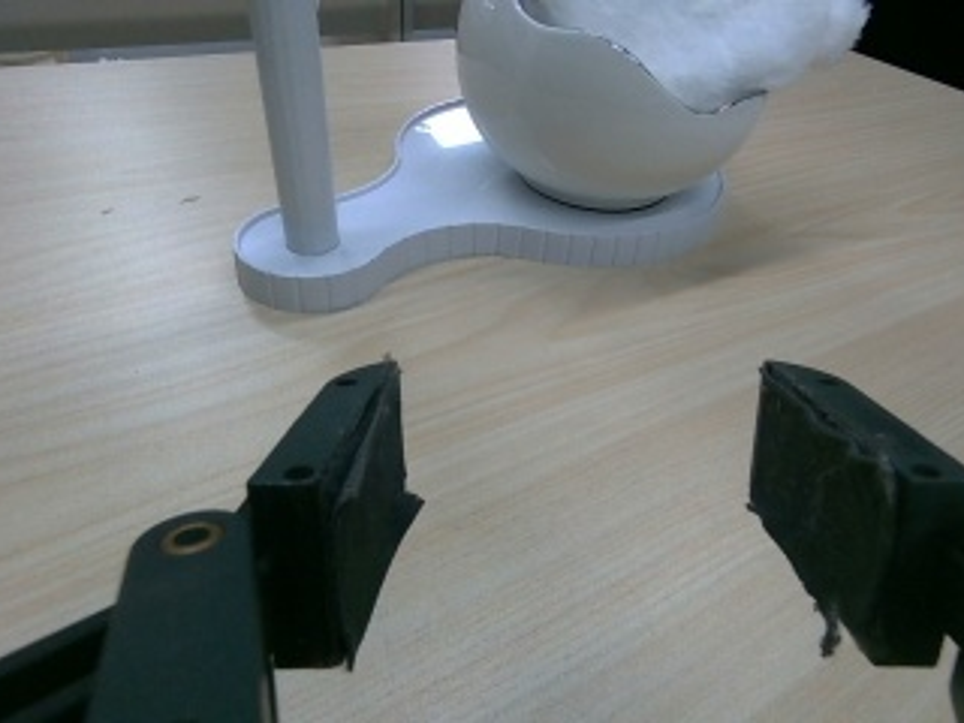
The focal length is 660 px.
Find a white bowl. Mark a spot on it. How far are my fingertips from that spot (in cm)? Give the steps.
Where the fingertips would meet: pixel (582, 405), depth ≈ 11.4 cm
White bowl: pixel (576, 115), depth ≈ 24.2 cm
Forward = object depth - fingertip depth = 24.2 - 11.4 = 12.8 cm
Right of the fingertips ≈ 0.9 cm
Down from the fingertips ≈ -9.9 cm
Total distance = √(forward² + right² + down²) = √(12.8² + 0.9² + (-9.9)²) = 16.2 cm
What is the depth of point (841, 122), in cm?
47.0
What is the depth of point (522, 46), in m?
0.237
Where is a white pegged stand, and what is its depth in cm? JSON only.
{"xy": [450, 206], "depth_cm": 28.2}
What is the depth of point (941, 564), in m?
0.069
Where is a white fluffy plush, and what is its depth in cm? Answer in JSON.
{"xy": [724, 49], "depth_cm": 25.4}
